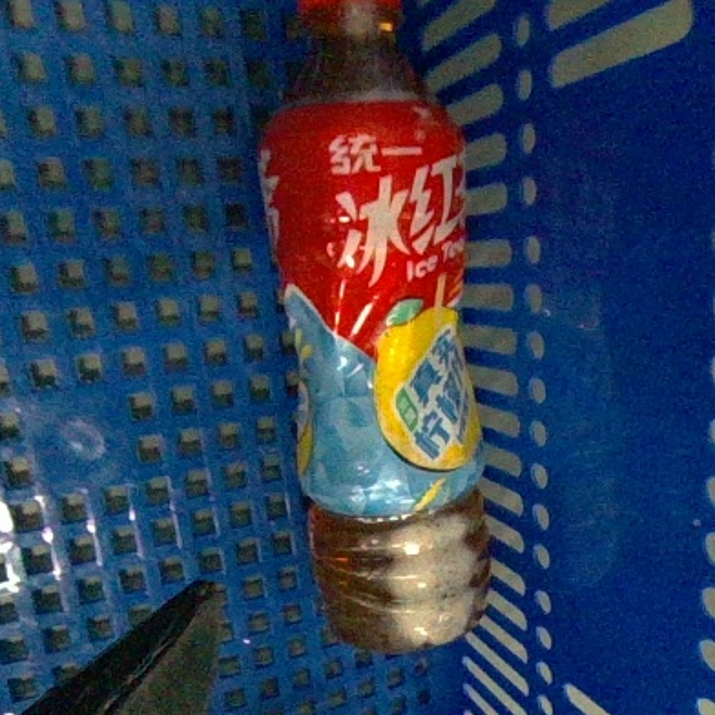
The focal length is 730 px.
| fingertip offset to the blue plastic basket at (33, 276) | 13.8 cm left, 0.4 cm up, 14.3 cm forward |
| distance, fingertips to the iced-tea bottle at (382, 345) | 13.1 cm |
